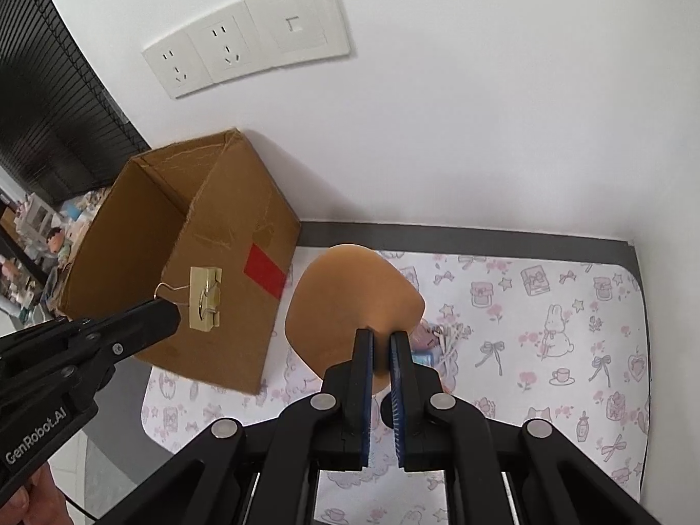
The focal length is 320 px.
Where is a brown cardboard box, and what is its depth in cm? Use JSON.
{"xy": [202, 201], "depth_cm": 29.8}
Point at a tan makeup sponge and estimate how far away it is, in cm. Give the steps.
Position in the image: (350, 289)
Edge pixels: (321, 377), (381, 256)
Span in the image = √((381 − 321)² + (377 − 256)²) = 135 px
True span ≈ 6.0 cm
Distance = focal length × true span / span in the image = 320 × 6.0 / 135 = 14.2 cm
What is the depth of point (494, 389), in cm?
35.0
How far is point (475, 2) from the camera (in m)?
0.19
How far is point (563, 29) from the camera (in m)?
0.18
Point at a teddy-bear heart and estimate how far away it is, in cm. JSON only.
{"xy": [636, 361], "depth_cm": 31.1}
